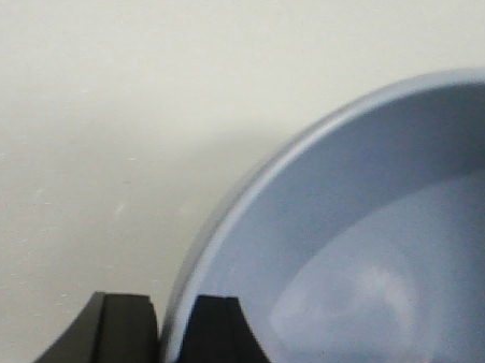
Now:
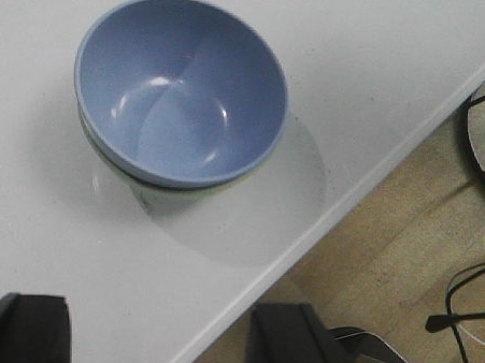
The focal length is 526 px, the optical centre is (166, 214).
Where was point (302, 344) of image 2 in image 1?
on the gripper
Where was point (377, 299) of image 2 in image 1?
hidden
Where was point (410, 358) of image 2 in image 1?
hidden
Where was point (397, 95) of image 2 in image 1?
out of view
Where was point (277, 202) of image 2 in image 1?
out of view
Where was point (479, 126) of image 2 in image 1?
out of view
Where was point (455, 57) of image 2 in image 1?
out of view
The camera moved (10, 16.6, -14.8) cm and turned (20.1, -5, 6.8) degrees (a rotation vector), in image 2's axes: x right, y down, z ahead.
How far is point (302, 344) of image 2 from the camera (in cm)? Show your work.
In image 1: it moves with the camera, so can't triangulate
Depth by eye ≈ 9.8 cm
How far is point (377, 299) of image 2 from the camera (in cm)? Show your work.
In image 1: hidden, so can't triangulate
Depth by eye ≈ 120.1 cm
